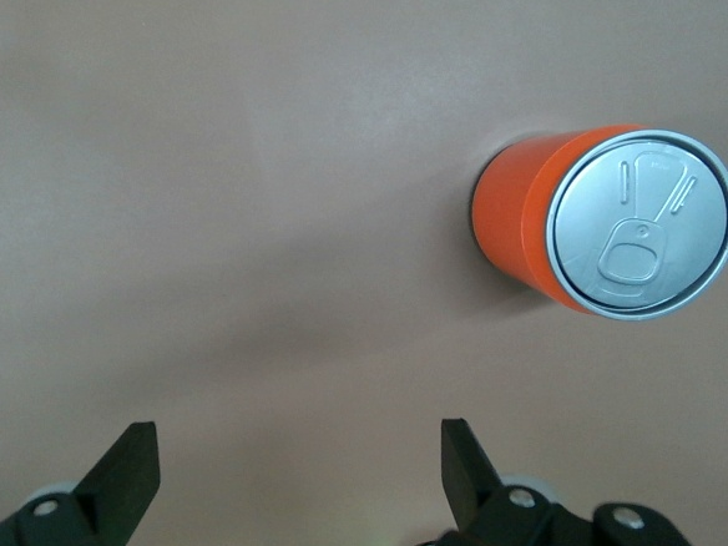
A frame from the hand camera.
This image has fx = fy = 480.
In the wrist view, how should the gripper be shifted to sit in line with the can? Answer in a sentence.
Answer: Translate 25.0 cm to the right and 5.9 cm up.
Ignoring left-right and up-down, how far ahead of the fingers along the gripper's pointing direction is the can? Tell me briefly.
Answer: About 25.5 cm along the axis.
